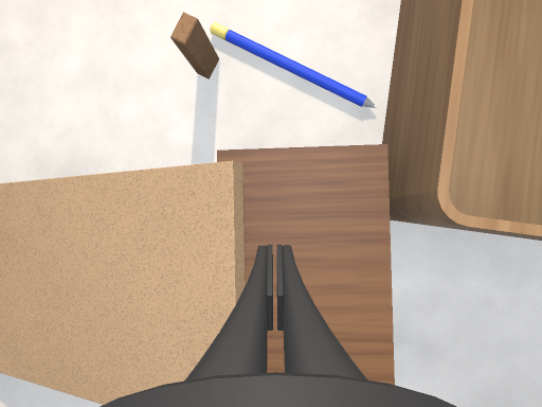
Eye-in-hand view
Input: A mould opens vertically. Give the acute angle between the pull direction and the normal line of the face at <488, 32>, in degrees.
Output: approx. 0°
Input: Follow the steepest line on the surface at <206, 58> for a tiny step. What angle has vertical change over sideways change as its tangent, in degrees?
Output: approx. 90°
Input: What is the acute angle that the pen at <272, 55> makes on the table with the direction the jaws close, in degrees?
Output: approx. 28°
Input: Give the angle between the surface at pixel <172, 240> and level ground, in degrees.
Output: approx. 22°
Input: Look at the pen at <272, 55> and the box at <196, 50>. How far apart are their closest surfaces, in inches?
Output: approx. 0.5 inches
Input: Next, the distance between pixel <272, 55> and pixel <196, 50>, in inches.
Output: approx. 2.1 inches
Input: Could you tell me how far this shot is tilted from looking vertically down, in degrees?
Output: approx. 5°
